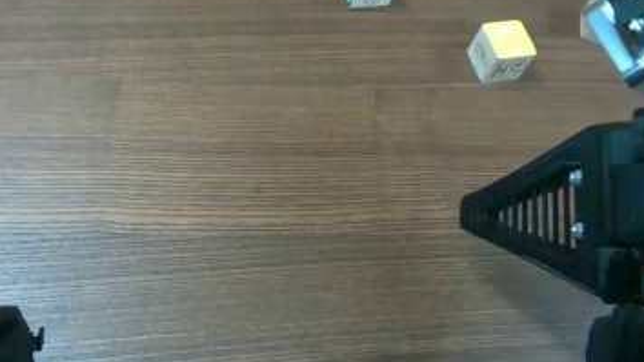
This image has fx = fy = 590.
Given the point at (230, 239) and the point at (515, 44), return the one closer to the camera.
the point at (230, 239)

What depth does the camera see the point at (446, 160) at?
approx. 37.6 cm

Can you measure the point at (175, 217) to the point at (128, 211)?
approx. 2.6 cm

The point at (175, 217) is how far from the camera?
approx. 33.5 cm

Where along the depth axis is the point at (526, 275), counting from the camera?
approx. 35.1 cm

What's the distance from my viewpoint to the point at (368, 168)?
approx. 36.5 cm

